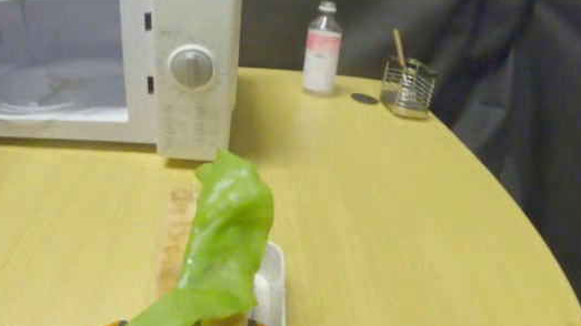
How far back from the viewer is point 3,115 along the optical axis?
35.4 cm

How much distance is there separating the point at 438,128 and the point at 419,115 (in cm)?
4.5

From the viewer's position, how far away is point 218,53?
12.83 inches

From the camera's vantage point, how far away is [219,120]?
0.379 m

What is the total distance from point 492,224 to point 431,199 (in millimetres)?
99

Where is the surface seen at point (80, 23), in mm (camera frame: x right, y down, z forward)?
(-226, -189, 325)

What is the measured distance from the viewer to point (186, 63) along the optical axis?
0.323m

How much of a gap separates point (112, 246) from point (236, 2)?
0.920 feet

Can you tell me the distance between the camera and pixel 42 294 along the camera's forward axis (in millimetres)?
213

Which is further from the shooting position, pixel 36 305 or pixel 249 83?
pixel 249 83

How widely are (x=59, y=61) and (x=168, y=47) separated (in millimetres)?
166

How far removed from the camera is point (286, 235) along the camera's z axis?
333 millimetres

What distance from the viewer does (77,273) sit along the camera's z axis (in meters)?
0.241

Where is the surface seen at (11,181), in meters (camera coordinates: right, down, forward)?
(-0.315, 0.021, 0.314)

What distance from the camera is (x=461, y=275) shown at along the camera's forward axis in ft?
1.060

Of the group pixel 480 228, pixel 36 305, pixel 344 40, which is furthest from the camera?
pixel 344 40

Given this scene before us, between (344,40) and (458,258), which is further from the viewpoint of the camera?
(344,40)

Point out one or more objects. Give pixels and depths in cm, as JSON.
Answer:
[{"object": "wooden table", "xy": [419, 241], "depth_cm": 35.9}]
